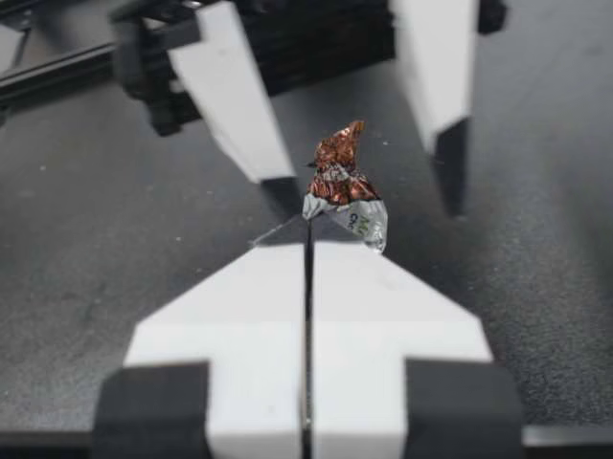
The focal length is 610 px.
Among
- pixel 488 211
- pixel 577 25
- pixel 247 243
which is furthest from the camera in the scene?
pixel 577 25

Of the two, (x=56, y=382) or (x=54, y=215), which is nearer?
(x=56, y=382)

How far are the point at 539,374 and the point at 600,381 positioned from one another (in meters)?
0.028

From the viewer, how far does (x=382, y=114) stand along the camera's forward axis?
0.451 meters

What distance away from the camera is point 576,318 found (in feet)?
1.062

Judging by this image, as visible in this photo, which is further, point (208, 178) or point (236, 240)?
point (208, 178)

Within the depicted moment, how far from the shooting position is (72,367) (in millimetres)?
396

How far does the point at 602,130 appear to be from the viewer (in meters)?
0.390

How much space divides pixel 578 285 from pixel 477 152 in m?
0.115

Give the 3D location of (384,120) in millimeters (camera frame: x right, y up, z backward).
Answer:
(59, 86, -447)

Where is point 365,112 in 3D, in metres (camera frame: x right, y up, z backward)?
(0.046, 0.095, -0.457)

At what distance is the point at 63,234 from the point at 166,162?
0.317 feet

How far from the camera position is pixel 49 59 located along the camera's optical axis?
60.5 cm

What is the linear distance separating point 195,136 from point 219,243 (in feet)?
0.381

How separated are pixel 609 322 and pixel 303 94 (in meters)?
0.284

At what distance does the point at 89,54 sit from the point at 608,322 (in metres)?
0.507

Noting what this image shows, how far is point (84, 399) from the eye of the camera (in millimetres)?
380

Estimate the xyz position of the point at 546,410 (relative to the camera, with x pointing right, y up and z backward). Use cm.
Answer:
(12.0, -8.5, -30.1)

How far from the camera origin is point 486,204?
38.1 cm

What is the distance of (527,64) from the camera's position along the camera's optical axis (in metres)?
0.442

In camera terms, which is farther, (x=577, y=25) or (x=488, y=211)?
(x=577, y=25)

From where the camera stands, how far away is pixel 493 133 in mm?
413

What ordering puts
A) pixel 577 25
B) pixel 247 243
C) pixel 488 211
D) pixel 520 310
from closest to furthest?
pixel 520 310
pixel 488 211
pixel 247 243
pixel 577 25
